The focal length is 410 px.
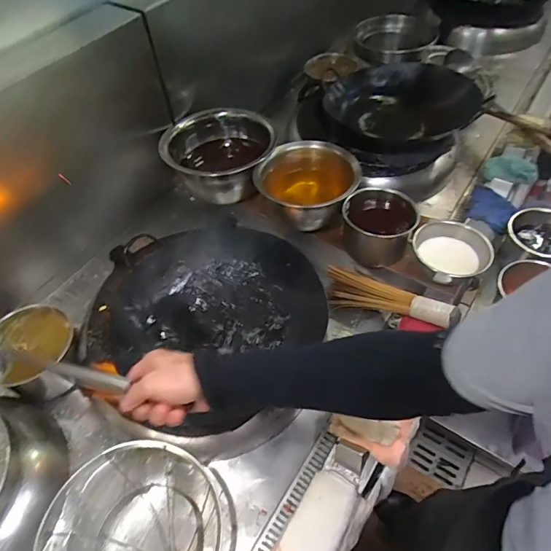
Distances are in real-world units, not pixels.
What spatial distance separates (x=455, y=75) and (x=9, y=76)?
3.982 ft

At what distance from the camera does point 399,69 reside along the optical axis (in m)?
1.235

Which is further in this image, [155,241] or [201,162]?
[201,162]

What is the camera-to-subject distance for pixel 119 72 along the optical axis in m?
1.073

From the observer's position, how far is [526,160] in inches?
43.00

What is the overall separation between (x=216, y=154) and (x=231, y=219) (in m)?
0.228

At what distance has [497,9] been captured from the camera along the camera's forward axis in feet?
4.455

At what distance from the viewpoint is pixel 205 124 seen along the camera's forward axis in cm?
116.3

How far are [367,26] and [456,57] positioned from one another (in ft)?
1.395

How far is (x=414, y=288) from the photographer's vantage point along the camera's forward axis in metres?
0.952

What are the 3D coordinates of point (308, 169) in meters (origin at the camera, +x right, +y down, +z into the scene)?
(0.089, -0.283, 1.094)

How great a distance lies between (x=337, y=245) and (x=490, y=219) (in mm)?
383

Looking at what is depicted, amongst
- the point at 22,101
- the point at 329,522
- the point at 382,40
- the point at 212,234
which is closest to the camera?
the point at 329,522

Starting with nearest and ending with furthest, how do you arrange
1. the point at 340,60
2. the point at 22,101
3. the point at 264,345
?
the point at 264,345
the point at 22,101
the point at 340,60

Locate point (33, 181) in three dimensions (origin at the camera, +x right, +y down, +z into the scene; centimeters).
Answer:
(-67.6, -26.3, 114.3)

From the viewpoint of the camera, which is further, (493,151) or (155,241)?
(493,151)

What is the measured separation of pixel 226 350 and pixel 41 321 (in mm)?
416

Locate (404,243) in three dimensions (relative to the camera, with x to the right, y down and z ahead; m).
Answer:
(0.313, -0.078, 0.990)

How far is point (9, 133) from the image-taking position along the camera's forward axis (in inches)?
42.26

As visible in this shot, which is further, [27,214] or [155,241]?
[27,214]

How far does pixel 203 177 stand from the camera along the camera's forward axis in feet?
3.471

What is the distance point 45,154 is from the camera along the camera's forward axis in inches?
44.36

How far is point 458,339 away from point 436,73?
3.506ft
